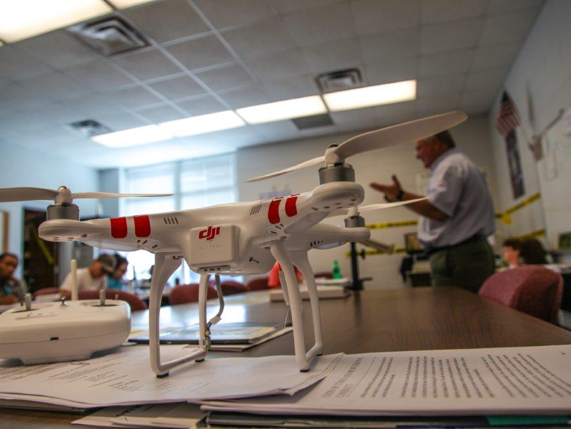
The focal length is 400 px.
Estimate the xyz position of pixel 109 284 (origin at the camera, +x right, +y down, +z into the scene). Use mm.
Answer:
(-1928, 761, 4419)

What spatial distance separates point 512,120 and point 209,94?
3276 millimetres

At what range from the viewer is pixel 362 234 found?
0.58 metres

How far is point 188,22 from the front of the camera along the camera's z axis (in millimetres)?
3112

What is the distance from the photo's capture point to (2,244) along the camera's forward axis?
5253 millimetres

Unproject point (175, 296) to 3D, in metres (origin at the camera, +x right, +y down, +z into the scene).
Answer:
(-0.58, 0.43, 2.10)

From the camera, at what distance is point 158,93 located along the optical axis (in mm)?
4250

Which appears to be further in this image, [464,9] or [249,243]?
[464,9]

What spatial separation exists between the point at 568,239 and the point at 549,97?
1129 millimetres

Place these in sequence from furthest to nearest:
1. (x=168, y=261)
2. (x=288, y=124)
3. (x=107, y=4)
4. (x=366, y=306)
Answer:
1. (x=288, y=124)
2. (x=107, y=4)
3. (x=366, y=306)
4. (x=168, y=261)

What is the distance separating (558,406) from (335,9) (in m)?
3.25

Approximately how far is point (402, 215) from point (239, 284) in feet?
10.6

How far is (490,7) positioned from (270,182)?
3.67 metres

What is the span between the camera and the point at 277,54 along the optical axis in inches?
143

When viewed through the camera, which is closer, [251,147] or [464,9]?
[464,9]

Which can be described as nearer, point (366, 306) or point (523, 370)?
point (523, 370)

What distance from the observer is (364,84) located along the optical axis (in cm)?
427

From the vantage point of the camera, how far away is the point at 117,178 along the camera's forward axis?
22.6ft

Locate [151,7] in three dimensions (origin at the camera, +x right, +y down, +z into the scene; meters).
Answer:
(-0.98, -1.51, 2.92)

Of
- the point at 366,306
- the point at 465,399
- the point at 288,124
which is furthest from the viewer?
the point at 288,124

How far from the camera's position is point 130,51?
3454mm

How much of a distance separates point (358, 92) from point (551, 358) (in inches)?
172

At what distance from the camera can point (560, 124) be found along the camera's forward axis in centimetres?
294
